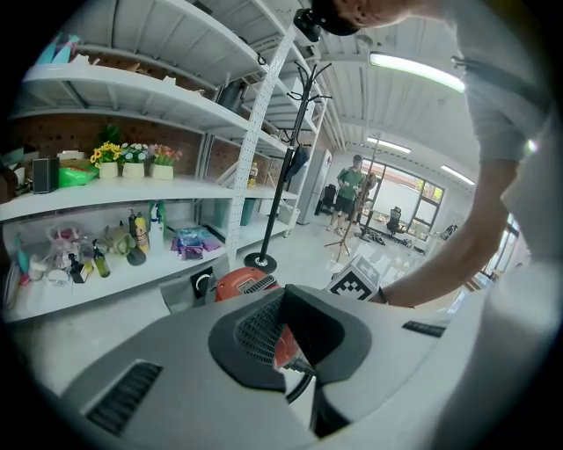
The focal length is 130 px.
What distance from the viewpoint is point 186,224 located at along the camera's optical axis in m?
1.028

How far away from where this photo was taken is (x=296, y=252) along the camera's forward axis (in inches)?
60.46

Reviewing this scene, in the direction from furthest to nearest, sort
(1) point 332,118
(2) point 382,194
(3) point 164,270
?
(2) point 382,194, (1) point 332,118, (3) point 164,270

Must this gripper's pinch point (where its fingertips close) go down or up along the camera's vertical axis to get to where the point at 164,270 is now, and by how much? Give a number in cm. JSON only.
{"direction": "down", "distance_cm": 19.4}

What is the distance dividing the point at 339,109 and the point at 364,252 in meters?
3.387

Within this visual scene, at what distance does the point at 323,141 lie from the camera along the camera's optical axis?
11.070 feet

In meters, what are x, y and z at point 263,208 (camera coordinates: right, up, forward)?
(-0.331, 0.249, 2.098)

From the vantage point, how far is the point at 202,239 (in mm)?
826

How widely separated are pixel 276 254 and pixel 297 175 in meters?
1.665

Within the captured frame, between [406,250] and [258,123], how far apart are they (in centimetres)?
528.3

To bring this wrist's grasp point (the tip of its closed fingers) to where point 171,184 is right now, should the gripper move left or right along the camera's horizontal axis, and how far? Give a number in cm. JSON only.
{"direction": "left", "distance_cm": 58.0}

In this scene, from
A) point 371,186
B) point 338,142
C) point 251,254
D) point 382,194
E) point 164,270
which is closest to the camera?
point 164,270

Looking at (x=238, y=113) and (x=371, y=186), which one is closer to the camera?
(x=238, y=113)

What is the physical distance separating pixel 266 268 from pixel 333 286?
37.78 inches

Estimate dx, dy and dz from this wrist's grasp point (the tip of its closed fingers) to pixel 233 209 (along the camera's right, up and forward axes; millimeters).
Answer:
(-345, 151, 738)

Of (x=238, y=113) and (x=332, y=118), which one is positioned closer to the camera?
(x=238, y=113)

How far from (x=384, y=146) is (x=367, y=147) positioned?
2.329 ft

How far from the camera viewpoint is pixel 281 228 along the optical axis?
1662 millimetres

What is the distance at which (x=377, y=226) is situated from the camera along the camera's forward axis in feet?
15.169

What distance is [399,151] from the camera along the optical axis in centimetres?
338.9

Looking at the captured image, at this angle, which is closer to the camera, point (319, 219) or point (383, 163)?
point (319, 219)

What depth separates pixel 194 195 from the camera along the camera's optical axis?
589mm

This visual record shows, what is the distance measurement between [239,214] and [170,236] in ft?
1.805

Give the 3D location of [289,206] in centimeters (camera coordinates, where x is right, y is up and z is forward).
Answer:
(7.8, 23.4, 177.9)

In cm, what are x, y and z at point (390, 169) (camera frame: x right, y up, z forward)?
(418.3, 218.0, 419.6)

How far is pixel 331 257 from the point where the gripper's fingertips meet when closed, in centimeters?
170.7

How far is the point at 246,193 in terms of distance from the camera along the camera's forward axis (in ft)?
2.978
